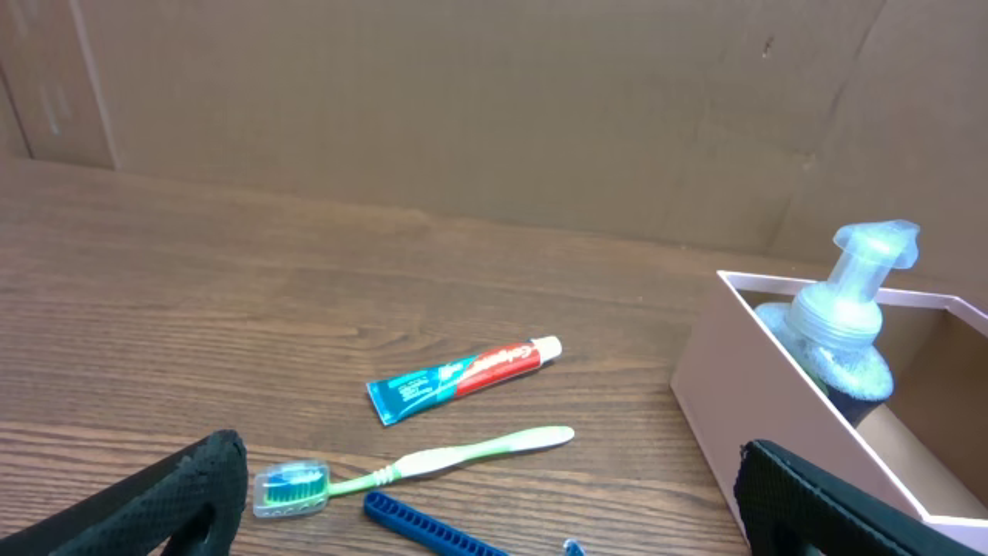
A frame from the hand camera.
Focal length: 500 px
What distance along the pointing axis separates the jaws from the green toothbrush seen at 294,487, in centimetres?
10.7 cm
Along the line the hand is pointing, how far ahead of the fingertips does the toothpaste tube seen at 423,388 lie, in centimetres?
19.6 cm
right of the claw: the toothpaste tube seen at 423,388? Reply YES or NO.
NO
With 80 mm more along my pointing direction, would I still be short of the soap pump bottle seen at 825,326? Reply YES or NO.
YES
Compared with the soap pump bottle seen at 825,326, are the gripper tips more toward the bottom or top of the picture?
Bottom
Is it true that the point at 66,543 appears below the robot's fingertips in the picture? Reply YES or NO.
YES
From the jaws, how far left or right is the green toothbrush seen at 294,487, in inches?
4.0 in to the left
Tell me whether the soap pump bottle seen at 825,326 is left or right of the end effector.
Right
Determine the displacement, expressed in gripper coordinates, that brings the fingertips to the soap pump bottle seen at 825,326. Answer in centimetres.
18.0 cm to the right, 7.0 cm down, 16.2 cm forward
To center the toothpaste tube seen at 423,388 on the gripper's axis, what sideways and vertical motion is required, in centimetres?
4.8 cm to the left, 13.9 cm down
